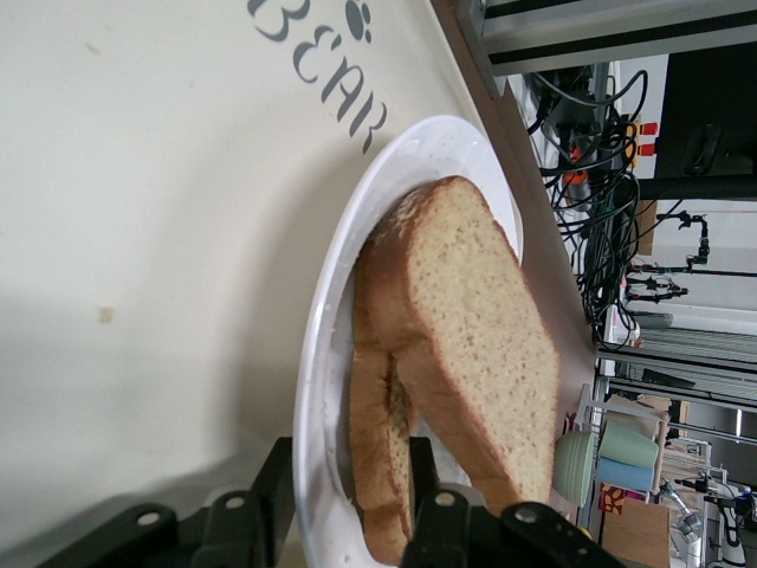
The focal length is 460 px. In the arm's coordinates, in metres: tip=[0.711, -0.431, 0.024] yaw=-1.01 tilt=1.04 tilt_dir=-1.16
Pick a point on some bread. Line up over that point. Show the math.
Bread: at (380, 438)
Going straight down, the gripper lands at: (330, 454)
Gap right in the picture ~ 0.013 m
Gap up in the picture ~ 0.004 m
Picture right, in the arm's axes = (cos(yaw), sin(yaw)) = (cos(-1.01), sin(-1.01)) = (0.532, -0.847)
Picture up, in the arm's axes = (-sin(yaw), cos(yaw)) = (0.847, 0.532)
Move = gap right * picture right + gap up * picture up = 0.013 * (0.532, -0.847) + 0.004 * (0.847, 0.532) = (0.010, -0.009) m
Target = tip + move = (0.711, -0.431) + (0.010, -0.009) = (0.721, -0.440) m
Length of the move = sqrt(0.010**2 + (-0.009)**2) = 0.013 m
Lined up already (within 0.02 m)? 0.013 < 0.02, so yes
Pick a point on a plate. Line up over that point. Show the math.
Plate: at (440, 147)
Going straight down, the gripper lands at: (330, 454)
Gap right in the picture ~ 0.065 m
Gap up in the picture ~ 0.113 m
Picture right, in the arm's axes = (cos(yaw), sin(yaw)) = (cos(-1.01), sin(-1.01)) = (0.532, -0.847)
Picture up, in the arm's axes = (-sin(yaw), cos(yaw)) = (0.847, 0.532)
Move = gap right * picture right + gap up * picture up = 0.065 * (0.532, -0.847) + 0.113 * (0.847, 0.532) = (0.130, 0.005) m
Target = tip + move = (0.711, -0.431) + (0.130, 0.005) = (0.841, -0.426) m
Length of the move = sqrt(0.130**2 + 0.005**2) = 0.130 m
Lined up already (within 0.02 m)? 0.130 >= 0.02, so no
